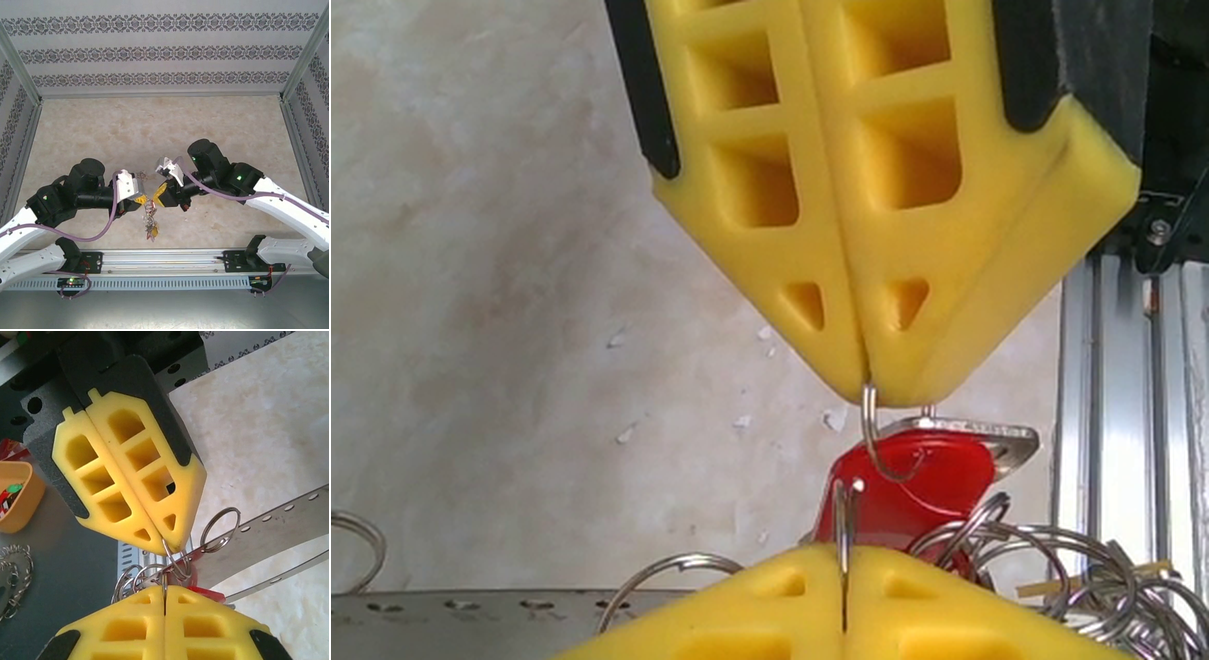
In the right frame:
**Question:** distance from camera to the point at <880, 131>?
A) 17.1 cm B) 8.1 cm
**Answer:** B)

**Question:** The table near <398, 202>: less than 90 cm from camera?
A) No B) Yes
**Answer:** B)

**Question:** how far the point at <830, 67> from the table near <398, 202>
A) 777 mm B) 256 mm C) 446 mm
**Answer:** C)

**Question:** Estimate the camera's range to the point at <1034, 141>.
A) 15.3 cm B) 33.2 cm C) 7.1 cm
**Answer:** C)

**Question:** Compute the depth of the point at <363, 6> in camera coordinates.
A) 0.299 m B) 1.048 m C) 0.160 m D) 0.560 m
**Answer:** D)

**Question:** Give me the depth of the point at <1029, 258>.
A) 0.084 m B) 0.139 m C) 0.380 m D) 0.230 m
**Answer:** A)

